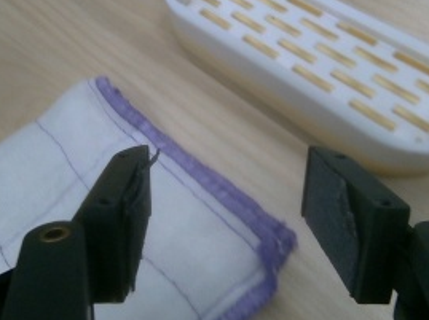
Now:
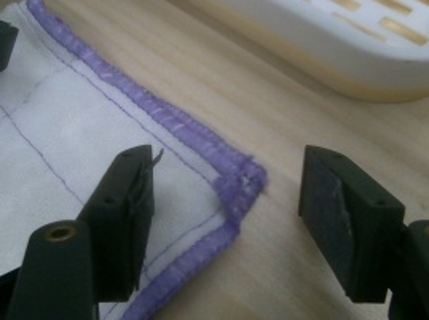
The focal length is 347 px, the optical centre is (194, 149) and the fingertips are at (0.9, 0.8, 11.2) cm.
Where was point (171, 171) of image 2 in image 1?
[219, 234]
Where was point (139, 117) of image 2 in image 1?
[191, 185]
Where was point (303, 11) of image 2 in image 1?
[324, 102]
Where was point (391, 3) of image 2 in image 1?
[402, 92]
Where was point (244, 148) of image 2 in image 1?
[277, 215]
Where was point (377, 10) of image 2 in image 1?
[389, 98]
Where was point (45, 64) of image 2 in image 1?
[110, 134]
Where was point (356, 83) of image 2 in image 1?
[372, 163]
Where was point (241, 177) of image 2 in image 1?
[277, 240]
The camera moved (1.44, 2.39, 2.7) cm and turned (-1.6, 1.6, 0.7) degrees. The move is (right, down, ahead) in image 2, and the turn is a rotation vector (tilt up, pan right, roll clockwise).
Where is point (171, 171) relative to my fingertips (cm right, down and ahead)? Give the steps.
Same point in image 1: (219, 234)
Lens distortion: small
With the camera's turn undone = (219, 234) rotated by (1.6, -1.6, -0.7) degrees = (210, 223)
Parallax in y = 223 − 171 = 52 px
Pixels from centre = 223 − 149 = 74 px
Depth = (focal length × move down − pixels from centre × move ahead) / parallax = (347 × 2.39 − 74 × 2.7) / 52 = (829.33 − 199.8) / 52 = 629.53 / 52 = 12.1 cm
Right of the camera = (x − centre x) × depth / focal length = (171 − 194) × 12.1 / 347 = -0.8 cm
Down from the camera = (y − centre y) × depth / focal length = (171 − 149) × 12.1 / 347 = 0.8 cm
Offset = (right, down, depth) − fingertips = (-0.8, 0.8, 12.1) − (0.9, 0.8, 11.2) = (-1.7, 0.0, 0.9) cm
Between the fingers? maybe
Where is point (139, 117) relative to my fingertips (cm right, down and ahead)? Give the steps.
Same point in image 1: (191, 185)
Lens distortion: small
With the camera's turn undone = (191, 185) rotated by (1.6, -1.6, -0.7) degrees = (182, 175)
Parallax in y = 175 − 117 = 58 px
Pixels from centre = 175 − 149 = 26 px
Depth = (focal length × move down − pixels from centre × move ahead) / parallax = (347 × 2.39 − 26 × 2.7) / 58 = (829.33 − 70.2) / 58 = 759.13 / 58 = 13.1 cm
Right of the camera = (x − centre x) × depth / focal length = (139 − 194) × 13.1 / 347 = -2.1 cm
Down from the camera = (y − centre y) × depth / focal length = (117 − 149) × 13.1 / 347 = -1.2 cm
Offset = (right, down, depth) − fingertips = (-2.1, -1.2, 13.1) − (0.9, 0.8, 11.2) = (-3.0, -2.0, 1.9) cm
Between the fingers? no
